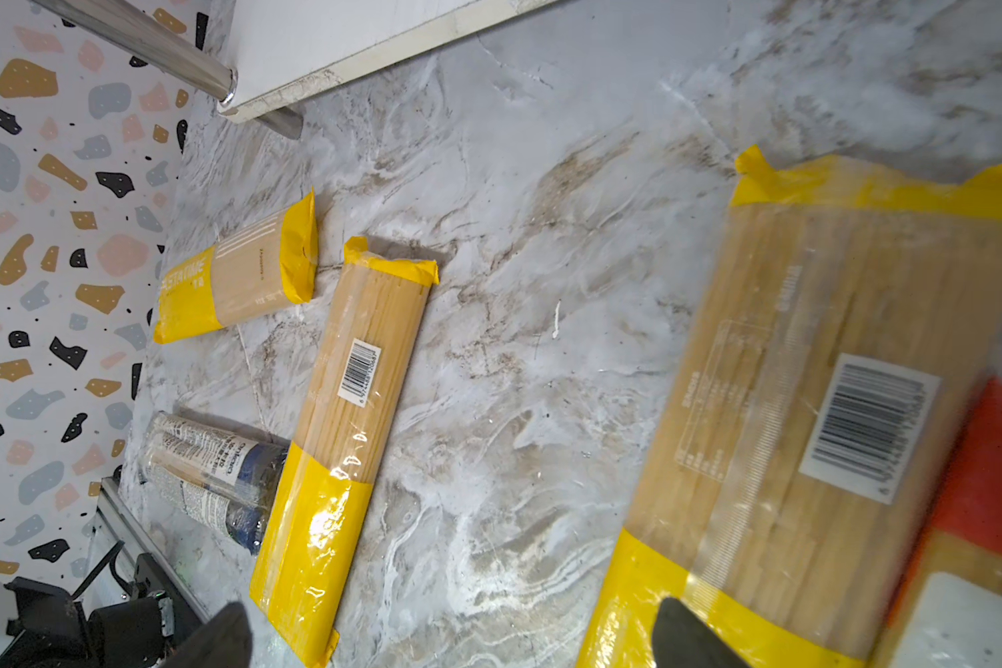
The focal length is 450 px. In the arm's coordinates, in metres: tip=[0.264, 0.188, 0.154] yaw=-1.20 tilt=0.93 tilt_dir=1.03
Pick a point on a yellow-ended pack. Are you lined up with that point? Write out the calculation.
Yellow-ended pack: at (872, 266)
Where the gripper would land if it went straight down: (631, 548)
Gap right in the picture ≈ 0.086 m
Gap up in the picture ≈ 0.090 m
Picture right, in the arm's axes = (cos(yaw), sin(yaw)) = (cos(-1.20), sin(-1.20)) = (0.362, -0.932)
Picture up, in the arm's axes = (-sin(yaw), cos(yaw)) = (0.932, 0.362)
Move = gap right * picture right + gap up * picture up = 0.086 * (0.362, -0.932) + 0.090 * (0.932, 0.362) = (0.115, -0.048) m
Goal = tip + move = (0.264, 0.188) + (0.115, -0.048) = (0.379, 0.140) m
Length of the move = sqrt(0.115^2 + (-0.048)^2) = 0.125 m
Lined up (within 0.02 m)? 0.125 >= 0.02, so no
